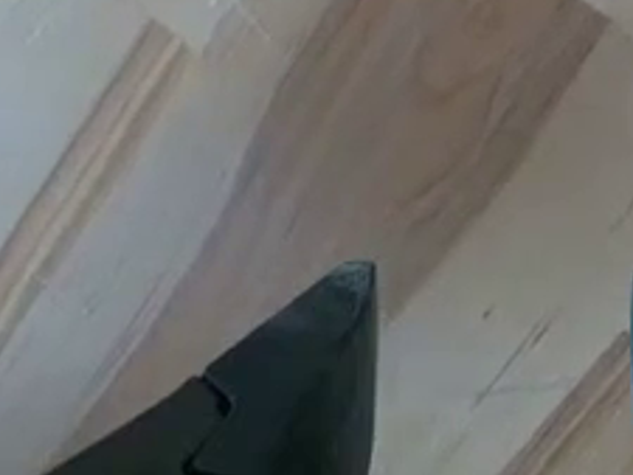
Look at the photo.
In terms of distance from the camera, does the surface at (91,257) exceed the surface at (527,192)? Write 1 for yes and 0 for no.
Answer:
1
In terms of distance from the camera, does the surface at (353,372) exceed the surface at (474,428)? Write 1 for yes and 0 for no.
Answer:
0
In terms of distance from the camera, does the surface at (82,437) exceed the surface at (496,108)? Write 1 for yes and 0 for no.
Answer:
1
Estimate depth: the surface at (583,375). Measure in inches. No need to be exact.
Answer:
Close to 6 inches.
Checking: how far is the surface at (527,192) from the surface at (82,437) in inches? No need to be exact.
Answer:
It's about 4 inches.
